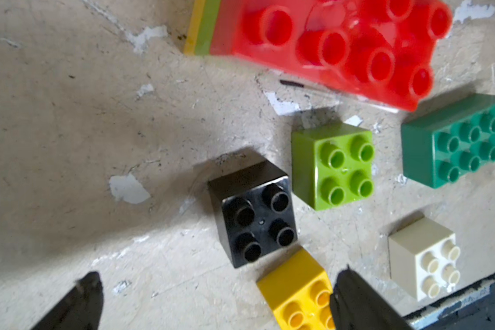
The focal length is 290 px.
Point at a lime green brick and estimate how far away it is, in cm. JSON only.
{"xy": [331, 150], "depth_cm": 12.7}
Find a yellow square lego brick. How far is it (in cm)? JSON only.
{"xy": [296, 290], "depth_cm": 14.2}
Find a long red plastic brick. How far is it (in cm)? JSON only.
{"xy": [320, 16], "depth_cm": 7.4}
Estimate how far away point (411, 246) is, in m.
0.17
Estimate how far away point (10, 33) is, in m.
0.10
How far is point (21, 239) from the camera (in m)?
0.11
